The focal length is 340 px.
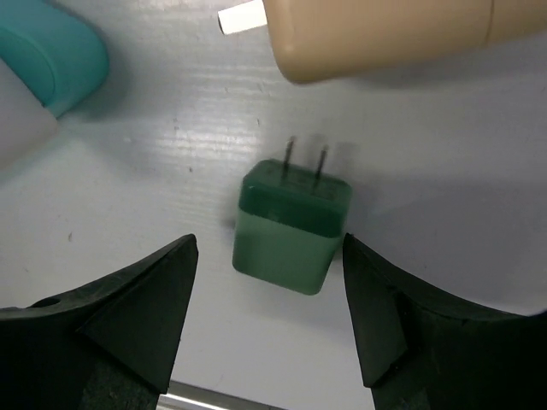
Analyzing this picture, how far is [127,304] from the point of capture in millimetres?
86

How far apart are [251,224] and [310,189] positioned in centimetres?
2.6

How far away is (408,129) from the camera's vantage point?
4.92 inches

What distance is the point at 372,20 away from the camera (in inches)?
2.55

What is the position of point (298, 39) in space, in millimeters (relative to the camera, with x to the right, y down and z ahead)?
(4, -34, 70)

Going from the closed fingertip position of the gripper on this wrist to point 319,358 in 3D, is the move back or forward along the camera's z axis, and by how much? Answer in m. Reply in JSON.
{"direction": "forward", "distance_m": 0.037}

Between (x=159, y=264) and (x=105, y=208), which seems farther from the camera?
(x=105, y=208)

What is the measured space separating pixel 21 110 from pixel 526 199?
188mm

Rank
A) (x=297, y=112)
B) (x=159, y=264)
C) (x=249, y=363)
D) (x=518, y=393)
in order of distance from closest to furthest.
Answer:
(x=518, y=393), (x=159, y=264), (x=297, y=112), (x=249, y=363)

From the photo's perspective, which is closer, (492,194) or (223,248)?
(492,194)

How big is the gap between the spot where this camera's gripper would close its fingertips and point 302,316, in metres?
0.052

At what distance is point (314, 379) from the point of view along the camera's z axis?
195 millimetres

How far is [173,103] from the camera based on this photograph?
0.146m

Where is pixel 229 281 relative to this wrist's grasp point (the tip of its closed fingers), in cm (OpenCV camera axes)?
(-2.2, 2.3, 3.1)

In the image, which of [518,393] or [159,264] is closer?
[518,393]

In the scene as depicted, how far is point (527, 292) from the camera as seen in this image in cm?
13.9

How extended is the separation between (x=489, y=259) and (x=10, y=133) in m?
0.187

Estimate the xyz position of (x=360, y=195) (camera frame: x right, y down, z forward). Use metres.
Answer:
(0.033, -0.003, 0.141)

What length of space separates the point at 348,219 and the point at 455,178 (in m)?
0.045

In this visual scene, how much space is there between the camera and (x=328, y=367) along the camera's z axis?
0.187 meters

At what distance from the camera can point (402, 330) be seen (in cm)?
7.5

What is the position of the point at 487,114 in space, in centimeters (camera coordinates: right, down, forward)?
(7.2, -3.1, 11.6)

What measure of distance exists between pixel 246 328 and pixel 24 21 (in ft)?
0.557

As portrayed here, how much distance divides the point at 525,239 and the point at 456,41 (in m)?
0.102

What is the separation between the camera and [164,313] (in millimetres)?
110

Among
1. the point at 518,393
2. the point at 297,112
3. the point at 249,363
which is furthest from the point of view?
the point at 249,363

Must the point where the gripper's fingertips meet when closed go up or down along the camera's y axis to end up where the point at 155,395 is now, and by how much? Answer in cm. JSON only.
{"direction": "down", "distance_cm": 4.1}
